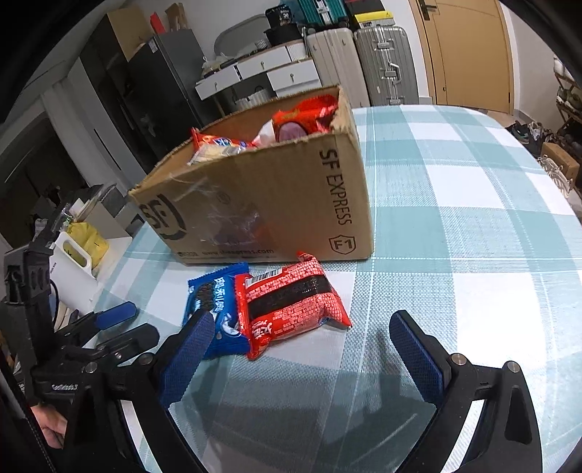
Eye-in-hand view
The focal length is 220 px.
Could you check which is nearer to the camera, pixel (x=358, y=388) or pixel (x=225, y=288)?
pixel (x=358, y=388)
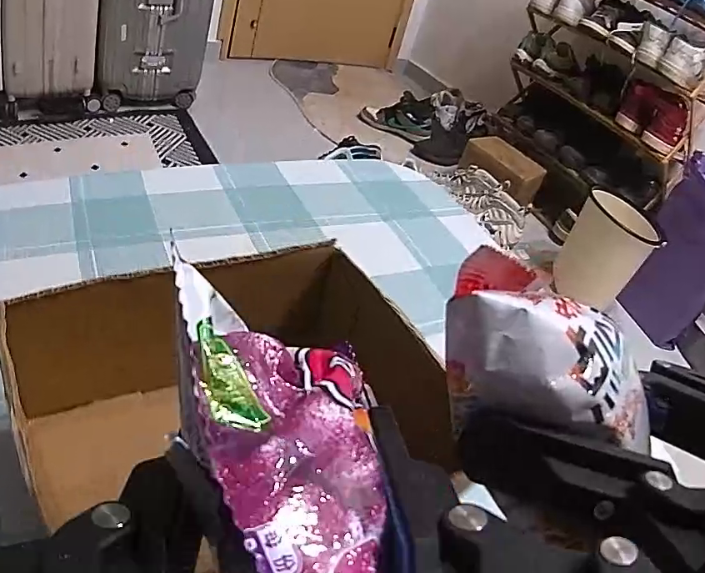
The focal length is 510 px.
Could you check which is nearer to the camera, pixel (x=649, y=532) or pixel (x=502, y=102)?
pixel (x=649, y=532)
